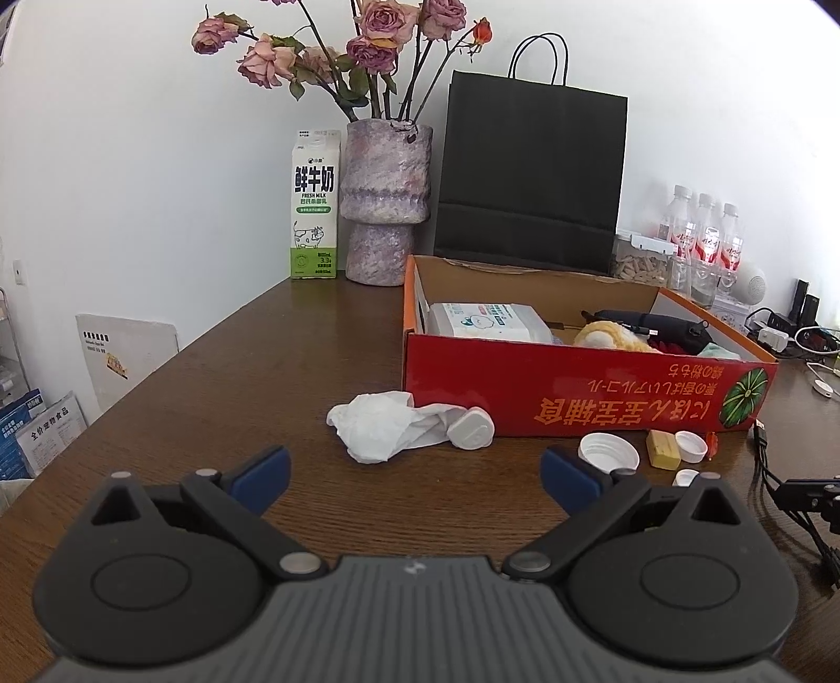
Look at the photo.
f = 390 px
Input: If I put my fingers on the right side of the crumpled tissue, from the camera's view, are they between the crumpled tissue and the black pouch?
Output: yes
Input: If image x increased to the left instead, would the x of the black pouch minus the x of the white lid be negative or positive?
Output: negative
